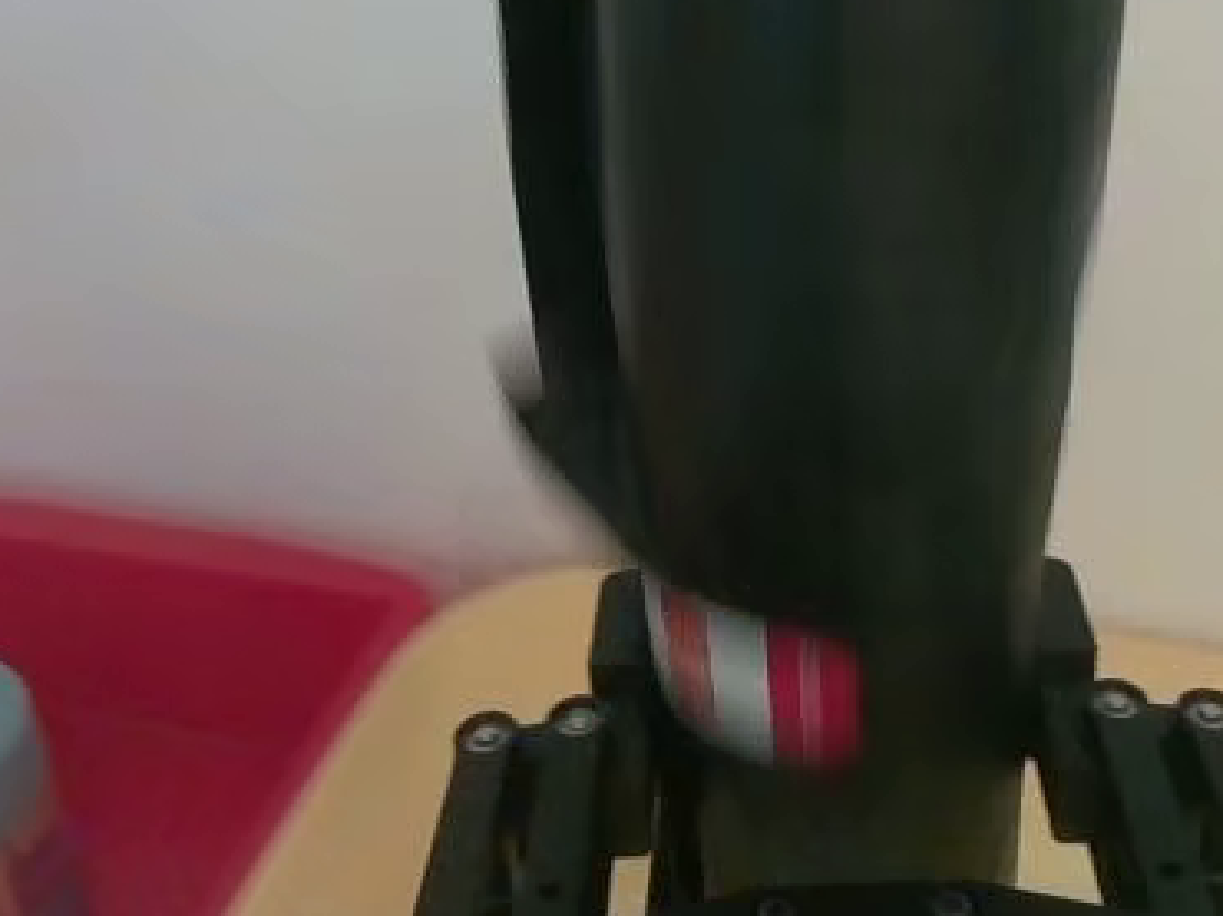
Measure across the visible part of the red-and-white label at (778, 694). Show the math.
True span ≈ 2.4 cm
Opposite edges: (656, 652), (856, 721)
Span in pixels = √((856 − 656)² + (721 − 652)²) = 212 px
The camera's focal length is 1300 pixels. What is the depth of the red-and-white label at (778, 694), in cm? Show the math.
Depth = focal length × true span ÷ span in pixels = 1300 × 2.4 ÷ 212 = 14.7 cm
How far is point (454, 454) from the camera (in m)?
0.398
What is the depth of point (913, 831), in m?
0.147
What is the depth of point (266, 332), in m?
0.382
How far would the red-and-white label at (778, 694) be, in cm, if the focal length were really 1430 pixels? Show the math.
Depth = focal length × true span ÷ span in pixels = 1430 × 2.4 ÷ 212 = 16.2 cm
